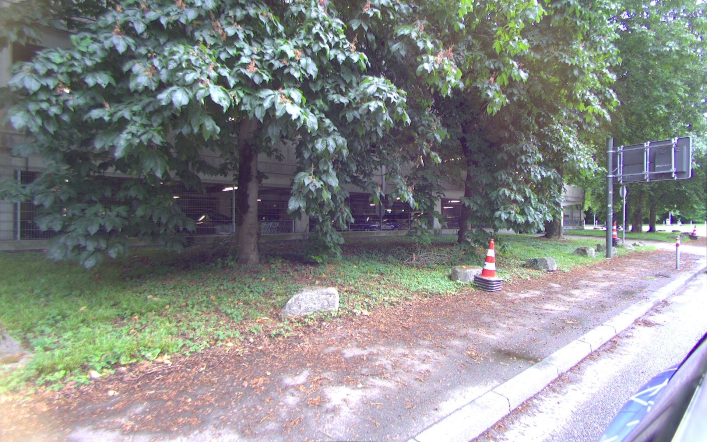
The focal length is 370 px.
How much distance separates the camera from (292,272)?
673 centimetres

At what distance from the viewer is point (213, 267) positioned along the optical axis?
6518 millimetres

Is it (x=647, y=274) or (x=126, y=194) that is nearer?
(x=126, y=194)

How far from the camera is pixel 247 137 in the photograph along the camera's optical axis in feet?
23.0

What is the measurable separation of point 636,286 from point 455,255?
366 cm

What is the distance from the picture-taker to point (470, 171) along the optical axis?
9.03 meters

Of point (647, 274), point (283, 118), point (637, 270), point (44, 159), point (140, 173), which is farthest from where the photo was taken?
point (637, 270)

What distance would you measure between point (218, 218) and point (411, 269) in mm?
6351

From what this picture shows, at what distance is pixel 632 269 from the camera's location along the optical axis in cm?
1016

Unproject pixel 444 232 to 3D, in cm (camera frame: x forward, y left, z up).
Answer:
(1820, -478, -78)

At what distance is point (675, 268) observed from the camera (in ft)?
34.4

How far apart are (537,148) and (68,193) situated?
9861 millimetres

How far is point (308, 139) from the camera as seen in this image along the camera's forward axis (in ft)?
12.2

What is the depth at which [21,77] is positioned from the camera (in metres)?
3.24

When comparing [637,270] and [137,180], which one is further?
[637,270]

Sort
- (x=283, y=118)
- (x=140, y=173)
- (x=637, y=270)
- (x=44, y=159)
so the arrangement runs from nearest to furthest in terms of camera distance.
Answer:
(x=283, y=118), (x=44, y=159), (x=140, y=173), (x=637, y=270)

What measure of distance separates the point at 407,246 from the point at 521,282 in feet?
14.4

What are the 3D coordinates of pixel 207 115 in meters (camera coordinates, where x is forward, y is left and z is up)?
(3.53, 1.37, 0.95)

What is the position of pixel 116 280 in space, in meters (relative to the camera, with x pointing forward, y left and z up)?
(5.32, 3.37, -0.89)

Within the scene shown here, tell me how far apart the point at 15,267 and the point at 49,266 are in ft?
1.62

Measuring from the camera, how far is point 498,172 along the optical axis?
8409mm

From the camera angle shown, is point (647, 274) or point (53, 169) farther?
point (647, 274)

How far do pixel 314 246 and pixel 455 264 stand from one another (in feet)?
11.9
